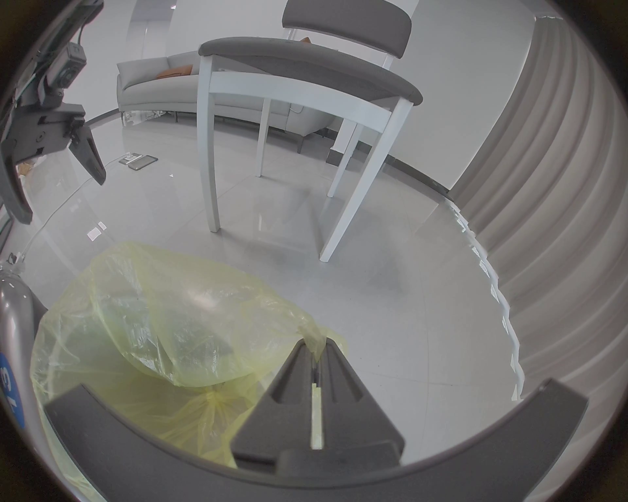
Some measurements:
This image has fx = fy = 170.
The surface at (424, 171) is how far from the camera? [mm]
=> 1452 millimetres.
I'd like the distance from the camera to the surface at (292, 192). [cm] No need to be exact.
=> 68 centimetres.
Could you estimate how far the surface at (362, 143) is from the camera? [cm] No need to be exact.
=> 148 centimetres.
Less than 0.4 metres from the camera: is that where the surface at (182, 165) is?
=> No.
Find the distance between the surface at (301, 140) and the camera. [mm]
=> 949 millimetres.
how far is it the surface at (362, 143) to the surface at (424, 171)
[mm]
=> 692 millimetres.
